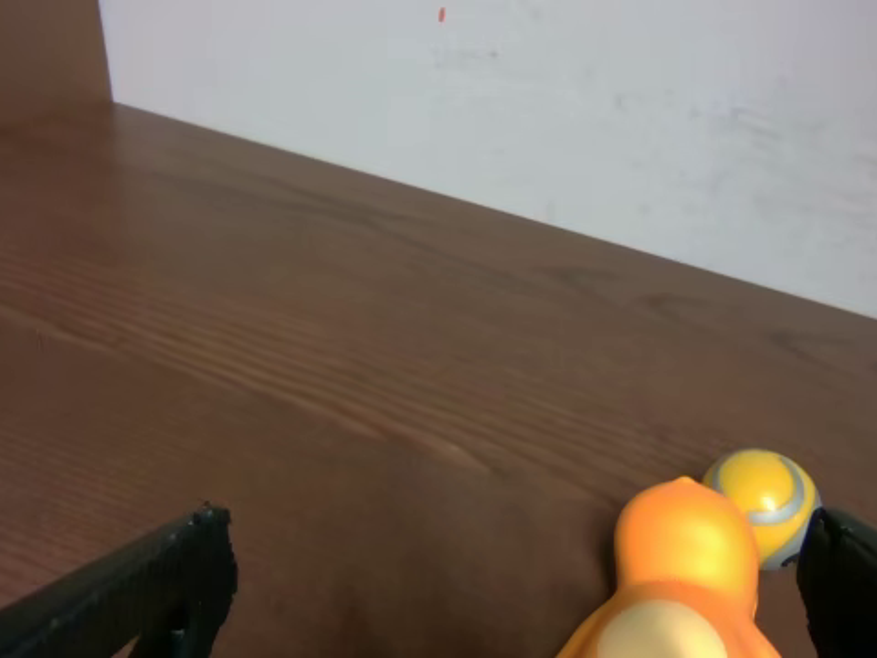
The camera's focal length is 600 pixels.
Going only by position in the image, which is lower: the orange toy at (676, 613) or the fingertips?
The orange toy at (676, 613) is lower in the image.
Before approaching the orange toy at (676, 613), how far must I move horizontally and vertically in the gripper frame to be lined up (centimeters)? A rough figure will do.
Go 6 centimeters to the right and 10 centimeters down.
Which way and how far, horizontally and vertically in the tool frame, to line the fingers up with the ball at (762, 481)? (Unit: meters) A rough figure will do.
To line the gripper up with the ball at (762, 481) in its own frame, it should move 0.12 meters to the right and 0.12 meters down.
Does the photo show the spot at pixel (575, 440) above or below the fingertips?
In the photo, the spot at pixel (575, 440) is above the fingertips.
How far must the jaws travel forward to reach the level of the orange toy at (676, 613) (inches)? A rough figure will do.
3 inches forward.
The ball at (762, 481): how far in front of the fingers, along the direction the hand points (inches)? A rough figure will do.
Looks like 6 inches.
